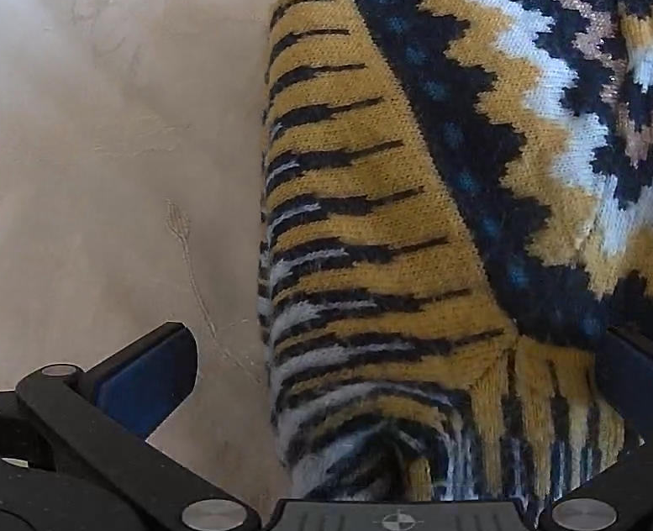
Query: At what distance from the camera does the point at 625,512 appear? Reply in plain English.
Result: The depth is 0.06 m.
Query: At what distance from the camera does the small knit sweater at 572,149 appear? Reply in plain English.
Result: The depth is 0.15 m.
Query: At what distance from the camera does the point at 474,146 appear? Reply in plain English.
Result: The depth is 0.15 m.
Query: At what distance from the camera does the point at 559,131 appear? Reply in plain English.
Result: The depth is 0.15 m.
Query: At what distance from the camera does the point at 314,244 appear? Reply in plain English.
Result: The depth is 0.15 m.
